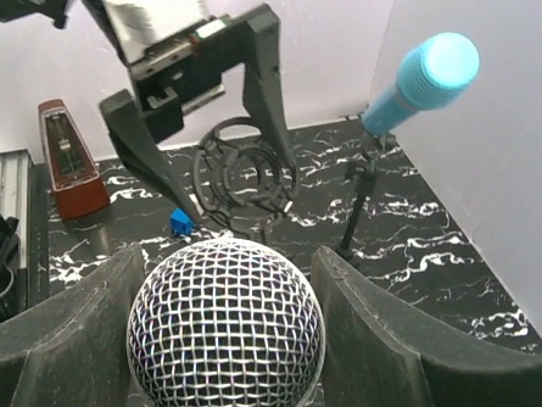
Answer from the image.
closer: the surface at (430, 89) or the surface at (217, 368): The surface at (217, 368).
lens-to-surface at (218, 385) distance: 106 millimeters.
the surface at (79, 50) depth estimate: 794 millimeters.
the surface at (376, 216) distance from lens: 884 millimeters.
Euclidean distance the surface at (217, 368) to the surface at (367, 350): 35 millimeters.
